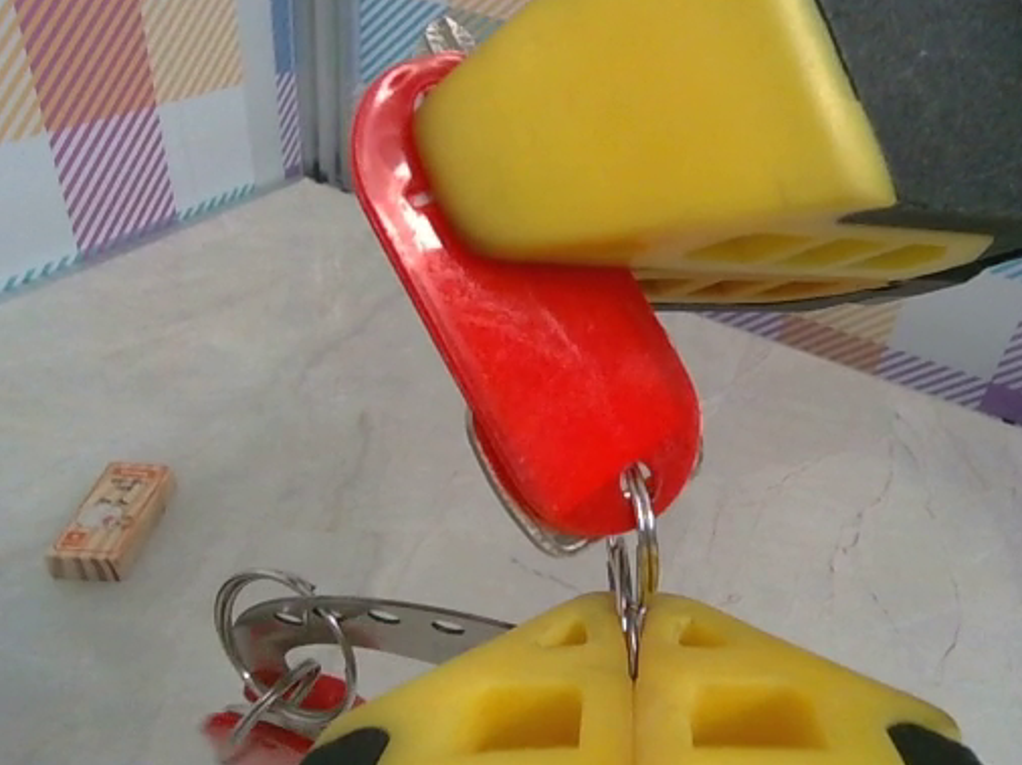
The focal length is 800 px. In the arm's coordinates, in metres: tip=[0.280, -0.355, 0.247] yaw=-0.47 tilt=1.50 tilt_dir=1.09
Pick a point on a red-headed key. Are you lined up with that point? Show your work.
Red-headed key: pixel (560, 356)
Going straight down, the gripper lands at: (633, 643)
Offset right in the image ≈ -0.013 m
Offset up in the image ≈ 0.000 m
Image right, in the arm's axes = (cos(yaw), sin(yaw)) = (cos(-0.47), sin(-0.47)) = (0.892, -0.453)
Image up, in the arm's axes = (-sin(yaw), cos(yaw)) = (0.453, 0.892)
Move = offset right × image right + offset up × image up = -0.013 × (0.892, -0.453) + 0.000 × (0.453, 0.892) = (-0.012, 0.006) m
Goal = tip + move = (0.280, -0.355) + (-0.012, 0.006) = (0.268, -0.349) m
Distance to move = √((-0.012)² + 0.006²) = 0.013 m
Lined up (within 0.02 m)? 0.013 < 0.02, so yes
